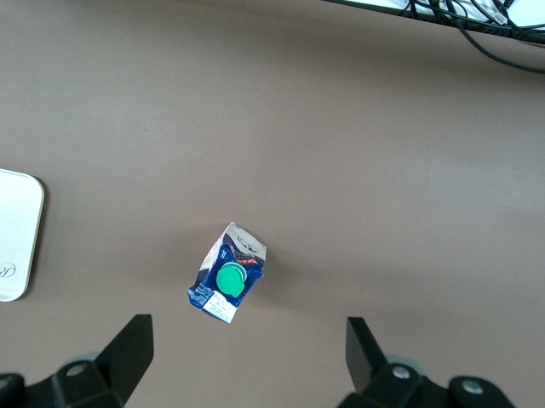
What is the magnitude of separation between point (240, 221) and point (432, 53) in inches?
17.06

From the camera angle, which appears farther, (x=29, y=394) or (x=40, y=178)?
(x=40, y=178)

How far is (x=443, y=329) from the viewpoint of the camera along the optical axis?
58.2cm

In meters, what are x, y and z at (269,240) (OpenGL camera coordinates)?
(-0.009, -0.060, -0.568)

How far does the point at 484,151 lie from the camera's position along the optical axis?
0.566 metres

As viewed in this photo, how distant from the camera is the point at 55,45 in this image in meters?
0.543

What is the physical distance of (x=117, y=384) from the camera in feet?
0.384

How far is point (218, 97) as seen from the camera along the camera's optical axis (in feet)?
1.812

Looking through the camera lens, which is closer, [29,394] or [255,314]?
[29,394]

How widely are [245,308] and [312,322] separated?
0.390 ft

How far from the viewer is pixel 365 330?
0.132m

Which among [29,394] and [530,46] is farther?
[530,46]

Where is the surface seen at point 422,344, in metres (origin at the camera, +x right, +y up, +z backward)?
(0.264, -0.249, -0.583)

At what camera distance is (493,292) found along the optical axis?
1.903 ft

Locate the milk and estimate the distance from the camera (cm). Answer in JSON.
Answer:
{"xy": [227, 273], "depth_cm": 37.0}

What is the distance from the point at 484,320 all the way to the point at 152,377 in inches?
23.64

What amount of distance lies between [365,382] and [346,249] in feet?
1.521

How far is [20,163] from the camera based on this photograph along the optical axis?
552 millimetres
